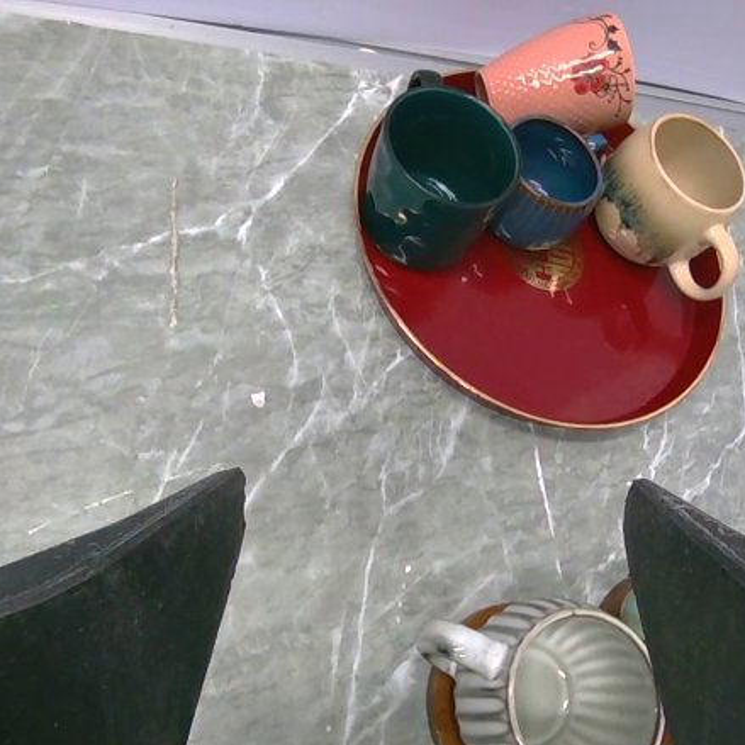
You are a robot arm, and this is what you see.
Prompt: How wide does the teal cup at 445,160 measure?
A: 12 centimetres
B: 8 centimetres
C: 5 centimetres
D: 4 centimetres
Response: B: 8 centimetres

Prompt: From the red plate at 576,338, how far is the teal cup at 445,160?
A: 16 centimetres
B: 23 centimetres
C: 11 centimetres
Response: A: 16 centimetres

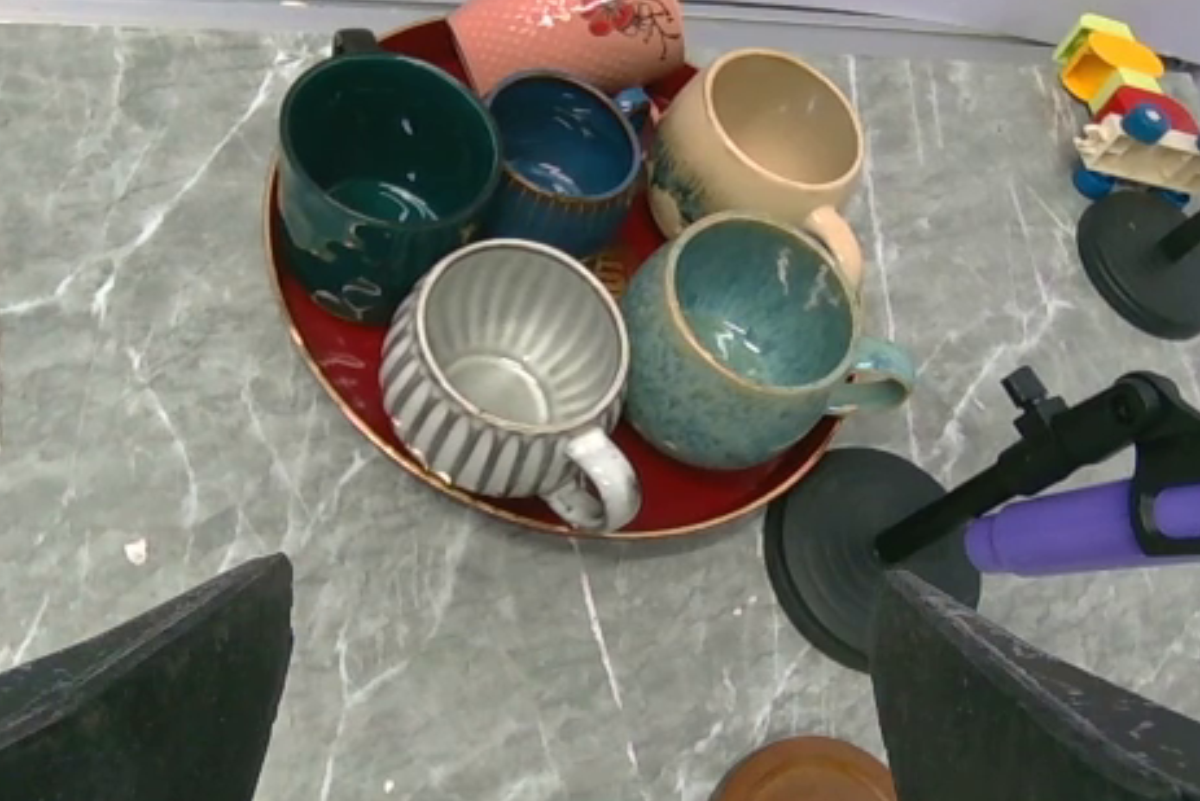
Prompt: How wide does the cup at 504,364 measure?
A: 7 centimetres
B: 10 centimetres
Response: B: 10 centimetres

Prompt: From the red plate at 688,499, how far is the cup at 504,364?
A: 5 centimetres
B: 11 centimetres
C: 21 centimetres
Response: B: 11 centimetres

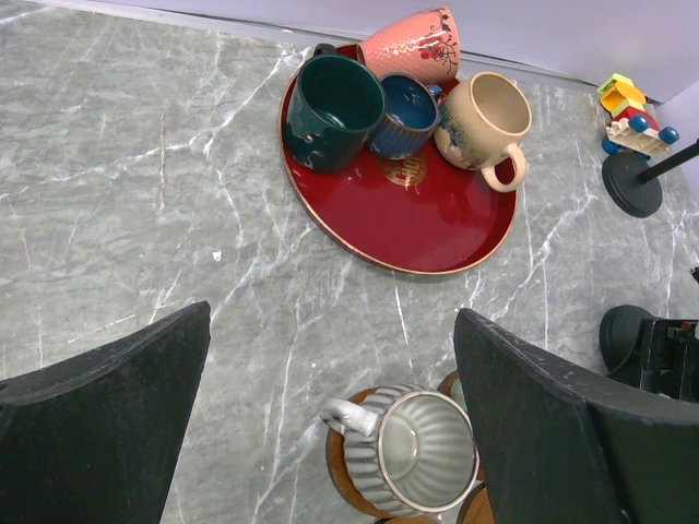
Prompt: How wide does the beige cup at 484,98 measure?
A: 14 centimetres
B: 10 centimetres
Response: B: 10 centimetres

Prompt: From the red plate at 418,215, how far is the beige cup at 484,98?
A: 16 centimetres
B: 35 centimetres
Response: A: 16 centimetres

